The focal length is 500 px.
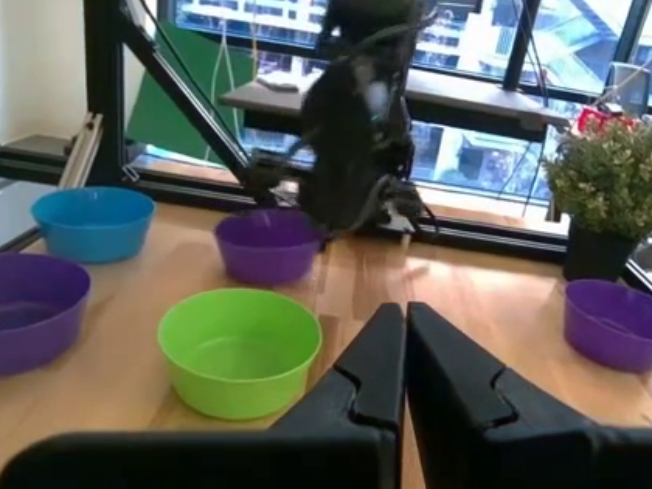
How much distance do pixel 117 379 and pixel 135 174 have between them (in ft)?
1.321

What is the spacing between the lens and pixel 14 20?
300.3cm

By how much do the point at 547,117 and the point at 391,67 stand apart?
0.808m

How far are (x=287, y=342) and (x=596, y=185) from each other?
1.297 feet

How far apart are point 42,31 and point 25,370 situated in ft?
11.013

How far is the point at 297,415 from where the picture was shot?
0.061m

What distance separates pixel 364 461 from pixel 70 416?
36.6 centimetres

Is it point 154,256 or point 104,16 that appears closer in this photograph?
point 154,256

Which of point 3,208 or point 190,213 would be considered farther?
point 3,208

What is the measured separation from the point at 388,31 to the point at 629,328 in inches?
15.65

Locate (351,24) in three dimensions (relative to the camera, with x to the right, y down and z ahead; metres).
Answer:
(0.022, -0.186, 0.419)

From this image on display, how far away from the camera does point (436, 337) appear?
0.084m

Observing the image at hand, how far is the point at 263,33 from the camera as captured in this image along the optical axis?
3.259 m

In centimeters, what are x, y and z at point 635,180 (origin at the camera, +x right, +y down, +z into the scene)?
(34.3, -7.1, 53.0)

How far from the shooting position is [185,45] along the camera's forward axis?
302.0cm

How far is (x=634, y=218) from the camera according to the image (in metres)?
0.534

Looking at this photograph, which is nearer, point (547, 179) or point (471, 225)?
point (547, 179)

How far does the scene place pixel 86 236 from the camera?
512 mm

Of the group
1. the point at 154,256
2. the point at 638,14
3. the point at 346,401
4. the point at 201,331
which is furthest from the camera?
the point at 638,14

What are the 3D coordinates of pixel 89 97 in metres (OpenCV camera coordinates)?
(-0.299, -0.187, 0.653)

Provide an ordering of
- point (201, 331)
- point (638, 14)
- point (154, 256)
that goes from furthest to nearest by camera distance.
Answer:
1. point (638, 14)
2. point (154, 256)
3. point (201, 331)

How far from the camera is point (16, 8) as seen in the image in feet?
9.794

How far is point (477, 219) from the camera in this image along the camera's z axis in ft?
2.546
